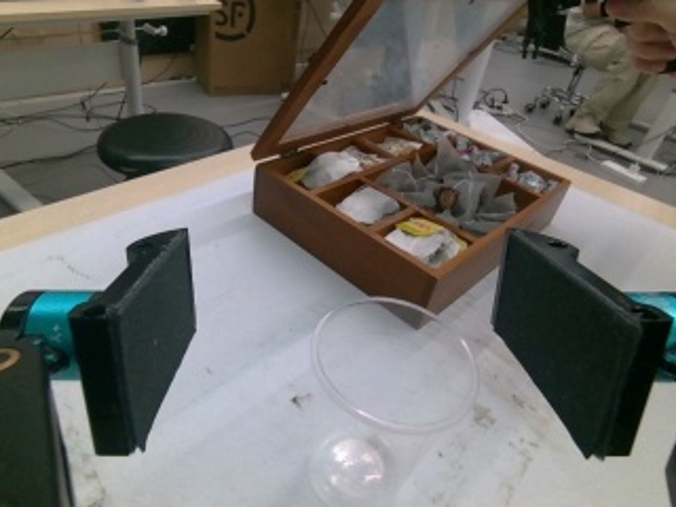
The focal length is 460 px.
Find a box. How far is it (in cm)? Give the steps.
Pixel: (246, 36)
Edges: (197, 47), (294, 47)
Span in pixels = 294 - 197 = 97 px
True span ≈ 55.5 cm
Depth = focal length · true span / span in pixels = 460 · 55.5 / 97 = 263.2 cm
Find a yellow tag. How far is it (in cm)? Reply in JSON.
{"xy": [417, 227], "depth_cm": 35.6}
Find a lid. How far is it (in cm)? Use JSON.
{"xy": [398, 47], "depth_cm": 36.7}
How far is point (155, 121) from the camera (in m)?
1.144
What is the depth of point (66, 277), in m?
0.338
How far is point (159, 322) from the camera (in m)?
0.085
